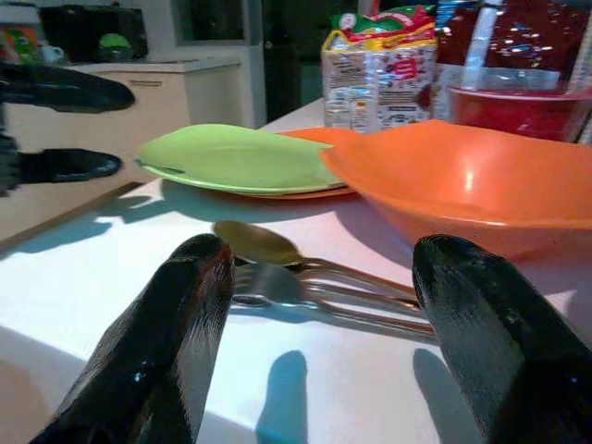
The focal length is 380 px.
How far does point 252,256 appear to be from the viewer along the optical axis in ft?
0.71

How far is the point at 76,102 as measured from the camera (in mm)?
236

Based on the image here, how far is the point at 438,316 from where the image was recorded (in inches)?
3.52

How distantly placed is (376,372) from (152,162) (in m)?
0.26

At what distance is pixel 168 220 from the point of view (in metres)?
0.29

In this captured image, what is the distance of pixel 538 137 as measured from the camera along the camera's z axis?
32.9 centimetres

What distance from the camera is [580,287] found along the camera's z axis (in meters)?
0.21

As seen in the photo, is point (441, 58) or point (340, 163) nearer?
point (340, 163)

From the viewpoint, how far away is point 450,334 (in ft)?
0.28

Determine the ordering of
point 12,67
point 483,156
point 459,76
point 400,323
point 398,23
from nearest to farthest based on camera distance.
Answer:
point 400,323
point 12,67
point 483,156
point 459,76
point 398,23

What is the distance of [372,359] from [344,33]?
46.3 cm

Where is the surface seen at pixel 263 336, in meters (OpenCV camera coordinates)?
(-0.016, 0.057, 0.178)

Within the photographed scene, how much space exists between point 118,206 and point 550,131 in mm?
383

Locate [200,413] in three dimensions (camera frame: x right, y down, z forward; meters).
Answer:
(-0.020, 0.041, 0.077)

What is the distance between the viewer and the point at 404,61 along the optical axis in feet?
1.52

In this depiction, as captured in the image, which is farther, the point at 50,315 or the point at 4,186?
the point at 4,186

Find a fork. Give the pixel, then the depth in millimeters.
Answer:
(277, 281), 192 millimeters

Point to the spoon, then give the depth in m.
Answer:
[255,242], 0.235 m

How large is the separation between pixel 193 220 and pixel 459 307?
0.24 meters
